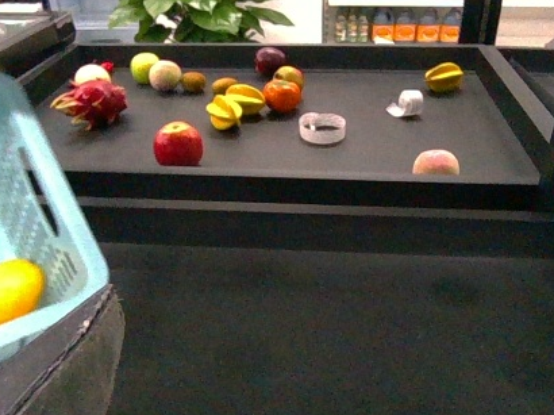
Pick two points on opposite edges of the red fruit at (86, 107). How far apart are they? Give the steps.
Physical span: about 12.7 cm
Opposite edges: (73, 124), (109, 82)
Apparent span = sqrt((109 - 73)^2 + (124 - 82)^2) = 55 px
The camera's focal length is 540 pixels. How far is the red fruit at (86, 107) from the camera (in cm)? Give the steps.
Depth = focal length * physical span / apparent span = 540 * 12.7 / 55 = 124.7 cm
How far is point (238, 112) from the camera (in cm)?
118.0
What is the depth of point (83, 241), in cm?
45.8
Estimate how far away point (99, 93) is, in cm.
120.6
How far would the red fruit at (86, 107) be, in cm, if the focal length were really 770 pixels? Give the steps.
Depth = focal length * physical span / apparent span = 770 * 12.7 / 55 = 177.8 cm
